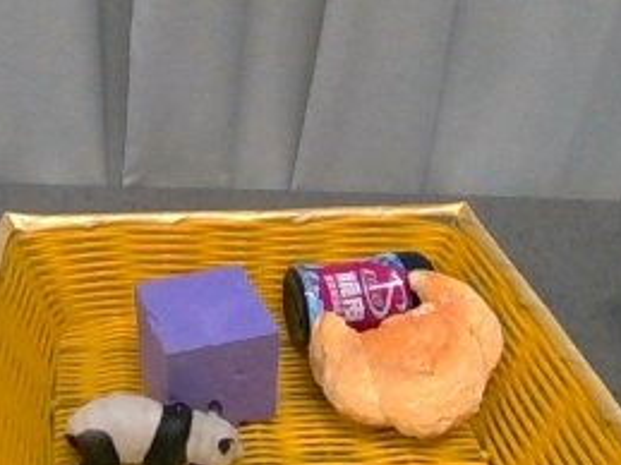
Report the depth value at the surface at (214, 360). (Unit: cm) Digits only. 44.6
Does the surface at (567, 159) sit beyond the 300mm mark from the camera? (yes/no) Yes.
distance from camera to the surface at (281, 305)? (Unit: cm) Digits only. 57.0
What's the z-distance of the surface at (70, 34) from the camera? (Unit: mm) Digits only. 624
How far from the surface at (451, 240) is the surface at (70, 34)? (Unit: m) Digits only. 0.281
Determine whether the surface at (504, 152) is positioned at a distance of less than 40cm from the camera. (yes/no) No.
